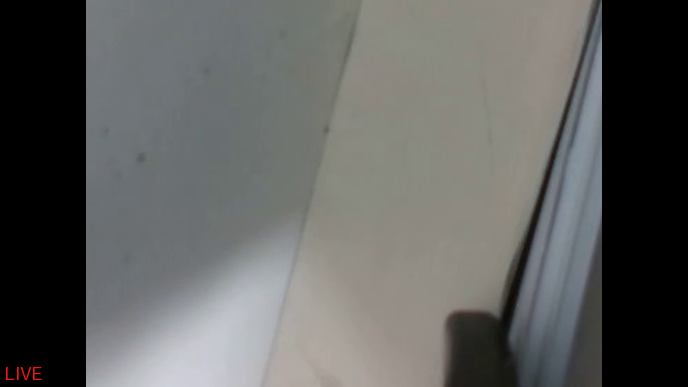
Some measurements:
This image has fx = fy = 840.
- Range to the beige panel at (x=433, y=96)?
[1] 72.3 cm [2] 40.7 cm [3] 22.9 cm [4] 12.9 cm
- [4] 12.9 cm
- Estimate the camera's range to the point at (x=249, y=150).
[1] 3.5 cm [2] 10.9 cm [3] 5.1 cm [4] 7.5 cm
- [2] 10.9 cm
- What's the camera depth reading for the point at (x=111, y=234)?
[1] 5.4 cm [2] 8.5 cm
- [2] 8.5 cm
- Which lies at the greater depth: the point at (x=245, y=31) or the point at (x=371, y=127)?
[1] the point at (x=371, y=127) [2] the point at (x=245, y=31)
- [1] the point at (x=371, y=127)
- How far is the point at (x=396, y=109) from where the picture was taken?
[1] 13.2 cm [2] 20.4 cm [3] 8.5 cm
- [1] 13.2 cm
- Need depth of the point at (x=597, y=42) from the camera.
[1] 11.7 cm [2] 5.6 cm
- [1] 11.7 cm
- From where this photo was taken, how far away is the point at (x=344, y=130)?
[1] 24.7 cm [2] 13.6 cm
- [2] 13.6 cm
